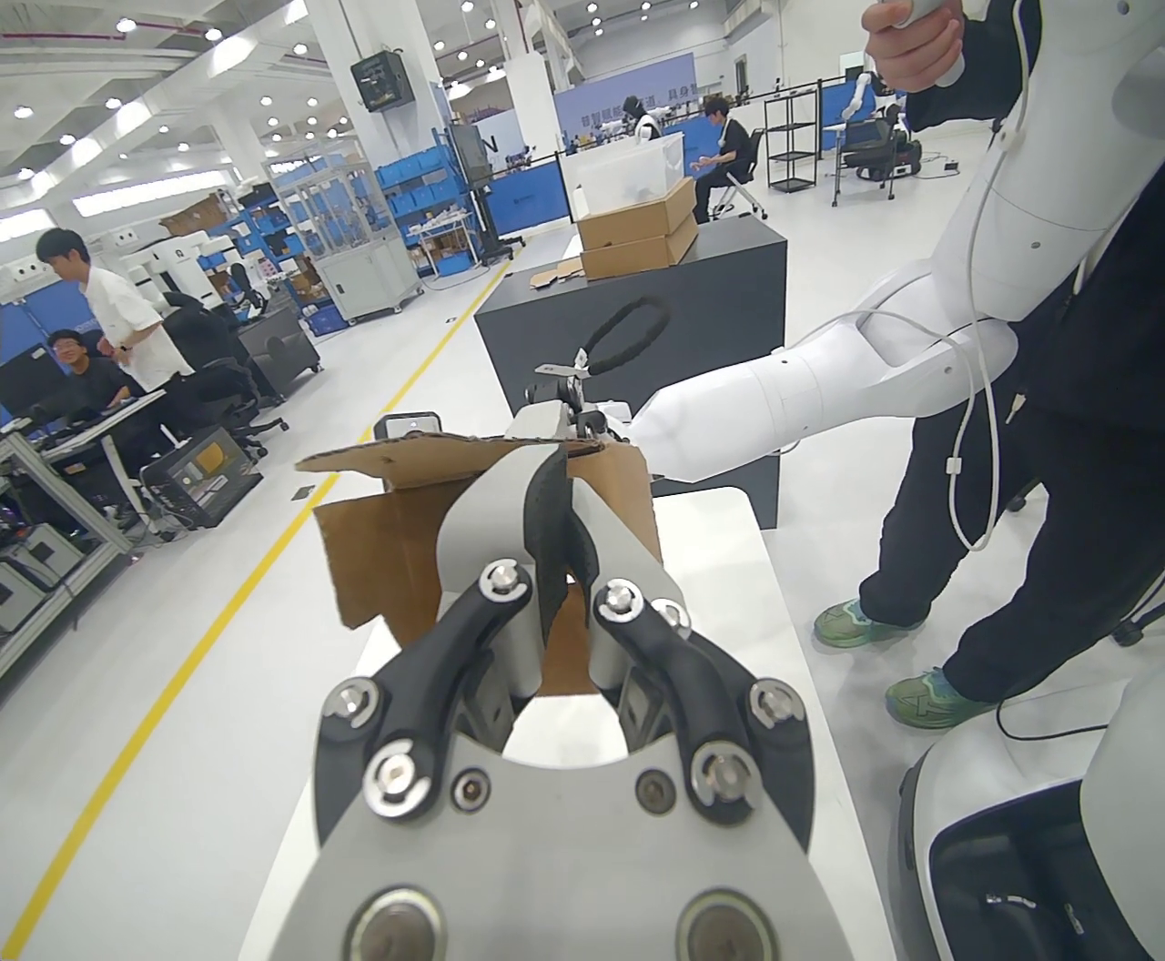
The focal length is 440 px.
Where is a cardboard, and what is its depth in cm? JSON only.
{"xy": [661, 251], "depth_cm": 92.9}
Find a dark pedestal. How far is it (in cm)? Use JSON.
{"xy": [725, 291], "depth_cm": 95.4}
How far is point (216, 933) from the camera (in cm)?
90.1
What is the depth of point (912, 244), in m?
2.92
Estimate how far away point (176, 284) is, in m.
3.27
